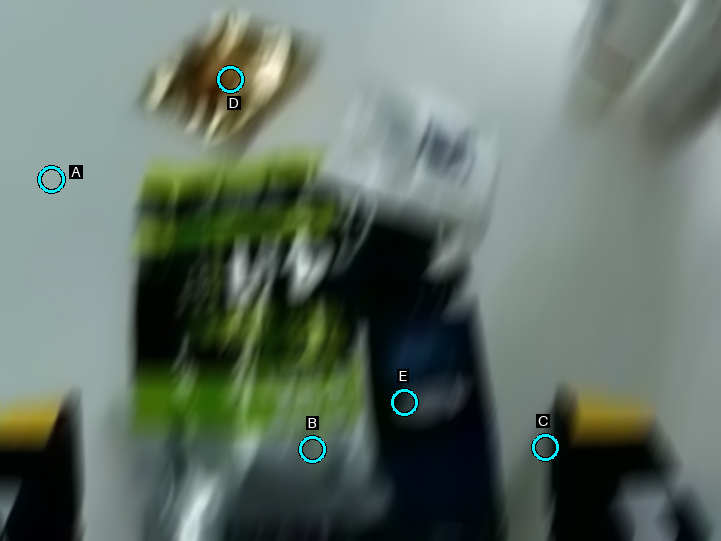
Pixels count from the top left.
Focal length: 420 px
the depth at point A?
14.1 centimetres
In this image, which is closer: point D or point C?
Point C
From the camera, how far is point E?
12.7 centimetres
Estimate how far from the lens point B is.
11.9 centimetres
